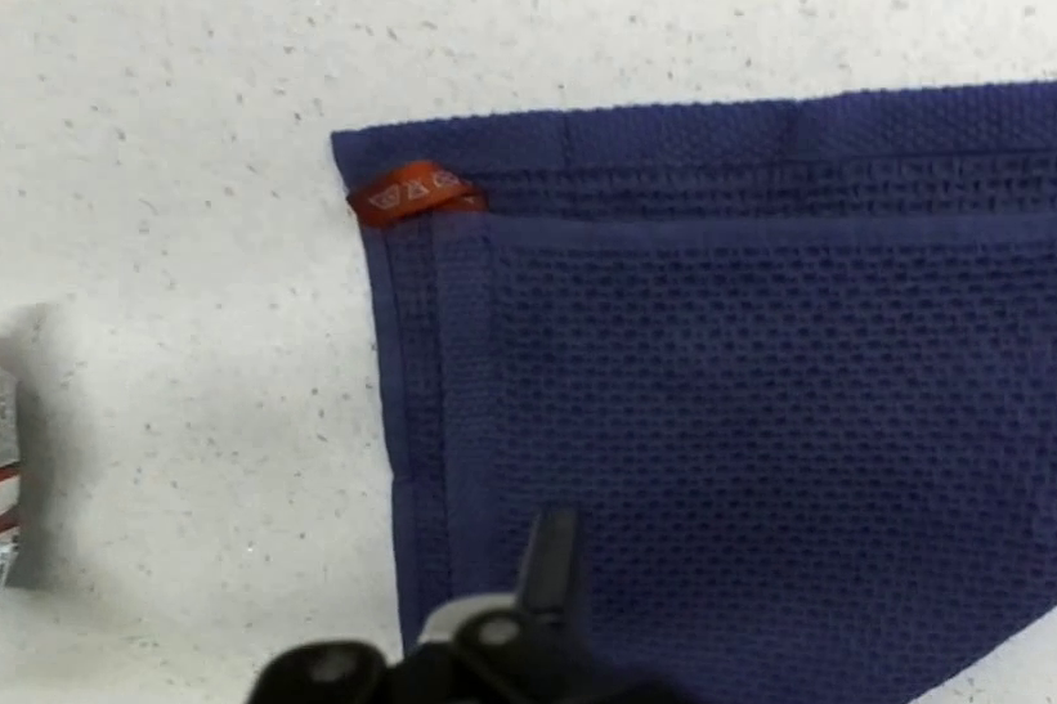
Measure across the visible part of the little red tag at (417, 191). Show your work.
Actual size ≈ 3.4 cm
Opposite edges: (350, 204), (469, 182)
Size in pixels = √((469 − 350)² + (204 − 182)²) = 121 px
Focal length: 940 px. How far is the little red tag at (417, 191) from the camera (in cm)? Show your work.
Distance from the camera = focal length × actual size ÷ size in pixels = 940 × 3.4 ÷ 121 = 26.4 cm
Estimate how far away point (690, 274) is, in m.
0.266
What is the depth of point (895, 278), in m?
0.259
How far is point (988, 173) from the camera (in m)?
0.248
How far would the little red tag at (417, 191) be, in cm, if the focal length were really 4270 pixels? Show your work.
Distance from the camera = focal length × actual size ÷ size in pixels = 4270 × 3.4 ÷ 121 = 120.0 cm
